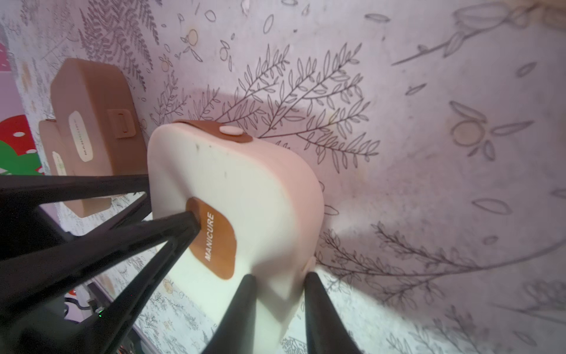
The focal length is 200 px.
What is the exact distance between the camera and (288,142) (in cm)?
9.9

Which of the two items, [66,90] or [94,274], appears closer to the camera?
[94,274]

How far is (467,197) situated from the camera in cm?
6.7

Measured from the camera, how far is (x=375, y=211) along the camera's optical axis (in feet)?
0.277

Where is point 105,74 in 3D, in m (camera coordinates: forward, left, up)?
(0.155, 0.137, 0.073)

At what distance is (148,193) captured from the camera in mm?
142

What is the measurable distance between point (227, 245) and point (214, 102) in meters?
0.077

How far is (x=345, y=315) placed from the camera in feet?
0.342

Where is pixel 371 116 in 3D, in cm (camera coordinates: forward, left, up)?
(7.7, -3.5, 2.1)

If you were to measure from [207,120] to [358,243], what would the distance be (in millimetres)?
101

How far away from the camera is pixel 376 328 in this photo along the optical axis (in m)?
0.096

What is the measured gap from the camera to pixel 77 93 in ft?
0.512

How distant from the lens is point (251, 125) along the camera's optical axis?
108 mm

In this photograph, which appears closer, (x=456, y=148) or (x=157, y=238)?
(x=456, y=148)

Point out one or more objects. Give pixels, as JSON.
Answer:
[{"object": "cream case", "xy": [244, 183]}]

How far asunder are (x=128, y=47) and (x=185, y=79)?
72 millimetres

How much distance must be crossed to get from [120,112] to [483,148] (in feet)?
0.712

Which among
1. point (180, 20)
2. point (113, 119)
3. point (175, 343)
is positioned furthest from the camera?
point (175, 343)
